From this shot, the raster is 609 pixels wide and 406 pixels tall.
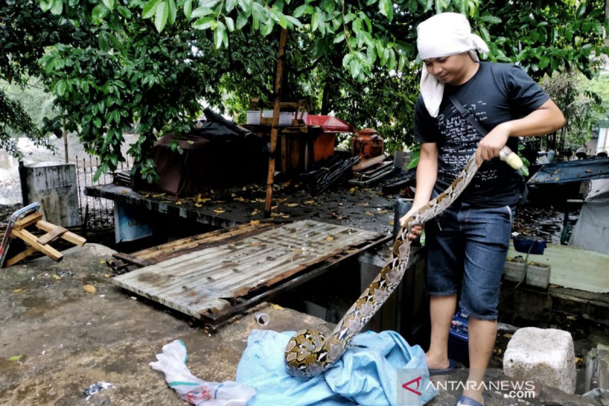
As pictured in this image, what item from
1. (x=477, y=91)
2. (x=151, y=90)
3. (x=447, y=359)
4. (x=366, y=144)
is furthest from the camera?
(x=366, y=144)

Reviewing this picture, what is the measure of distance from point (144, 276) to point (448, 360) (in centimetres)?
292

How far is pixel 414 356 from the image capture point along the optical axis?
254cm

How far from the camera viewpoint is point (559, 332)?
10.5 ft

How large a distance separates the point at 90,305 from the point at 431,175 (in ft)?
10.5

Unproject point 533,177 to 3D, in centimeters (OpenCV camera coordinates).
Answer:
(439, -48, 759)

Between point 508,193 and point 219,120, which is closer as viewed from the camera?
point 508,193

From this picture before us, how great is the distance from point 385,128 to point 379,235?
11.3 metres

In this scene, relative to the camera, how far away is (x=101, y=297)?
3.85 m

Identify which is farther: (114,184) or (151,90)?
(114,184)

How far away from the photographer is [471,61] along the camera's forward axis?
234 cm

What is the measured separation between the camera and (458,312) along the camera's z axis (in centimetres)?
485

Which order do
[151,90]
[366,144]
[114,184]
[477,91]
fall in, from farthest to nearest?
[366,144], [114,184], [151,90], [477,91]

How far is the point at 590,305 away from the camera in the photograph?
5.52 meters

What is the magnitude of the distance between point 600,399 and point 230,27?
332cm

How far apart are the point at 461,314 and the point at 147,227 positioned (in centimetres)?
756

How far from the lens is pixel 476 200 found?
240 centimetres

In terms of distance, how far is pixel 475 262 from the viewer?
2398 mm

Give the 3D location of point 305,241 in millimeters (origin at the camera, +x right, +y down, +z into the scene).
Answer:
(17, 517, 5281)

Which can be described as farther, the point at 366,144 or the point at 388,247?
the point at 366,144

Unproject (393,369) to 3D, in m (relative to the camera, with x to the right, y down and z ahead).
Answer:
(0.55, 1.03, 2.44)

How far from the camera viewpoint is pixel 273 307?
366cm

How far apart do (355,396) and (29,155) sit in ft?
102
